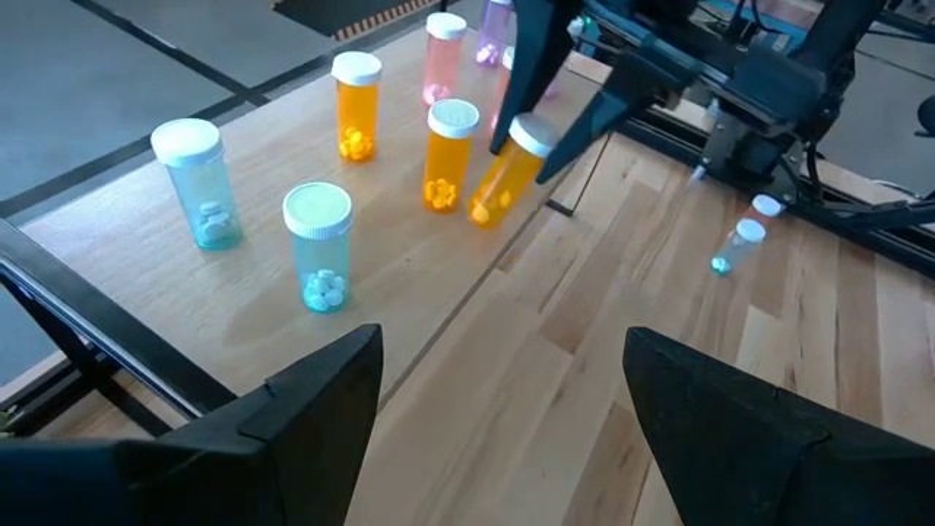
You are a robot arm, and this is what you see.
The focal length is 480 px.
<question>A robot must reject the incorrect claim about distance to the camera. Which does it reject: the pink bottle @ x=446, y=27 is nearer or the white cap @ x=316, y=203 is nearer?</question>
<answer>the pink bottle is nearer</answer>
<question>Rebuilding this photo as paper cutout layers, should the pink bottle @ x=446, y=27 be placed behind the white cap @ x=316, y=203?</question>
<answer>yes</answer>
